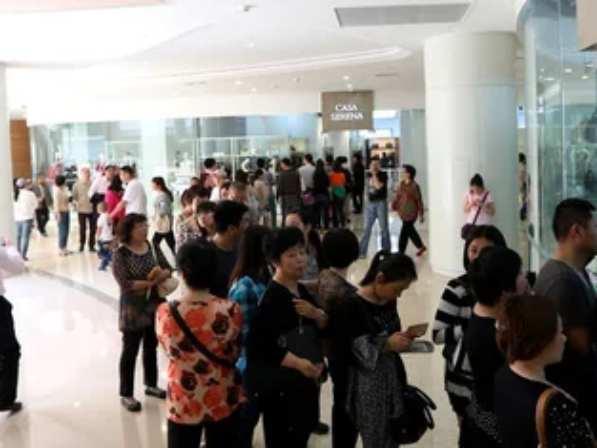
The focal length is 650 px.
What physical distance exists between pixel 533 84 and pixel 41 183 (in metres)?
15.3

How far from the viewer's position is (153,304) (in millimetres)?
5351

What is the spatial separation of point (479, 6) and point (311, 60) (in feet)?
21.3

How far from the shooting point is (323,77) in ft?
54.5

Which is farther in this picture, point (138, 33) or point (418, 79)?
point (418, 79)

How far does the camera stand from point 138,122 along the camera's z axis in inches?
895

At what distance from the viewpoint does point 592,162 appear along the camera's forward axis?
4.13 meters

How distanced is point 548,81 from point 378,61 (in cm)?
868

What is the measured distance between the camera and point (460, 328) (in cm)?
316

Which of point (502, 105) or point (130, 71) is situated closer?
point (502, 105)

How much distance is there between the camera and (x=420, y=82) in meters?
18.7

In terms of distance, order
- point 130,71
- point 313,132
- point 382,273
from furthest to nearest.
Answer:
point 313,132
point 130,71
point 382,273

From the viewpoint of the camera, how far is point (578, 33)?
3.40 meters

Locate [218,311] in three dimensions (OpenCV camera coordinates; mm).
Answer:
(-370, 412, 3246)

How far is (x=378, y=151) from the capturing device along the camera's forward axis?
22510mm

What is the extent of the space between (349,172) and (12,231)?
28.8 ft

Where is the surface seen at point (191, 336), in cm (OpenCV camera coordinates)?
(-49, 52, 323)

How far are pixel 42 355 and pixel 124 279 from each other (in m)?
2.67

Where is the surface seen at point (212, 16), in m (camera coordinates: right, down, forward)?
(-1.13, -2.78, 8.76)

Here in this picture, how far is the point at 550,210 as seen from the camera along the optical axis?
5395mm

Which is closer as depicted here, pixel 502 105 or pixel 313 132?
pixel 502 105

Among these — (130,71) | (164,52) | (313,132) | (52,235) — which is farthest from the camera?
(313,132)

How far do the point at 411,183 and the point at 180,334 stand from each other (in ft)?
24.5
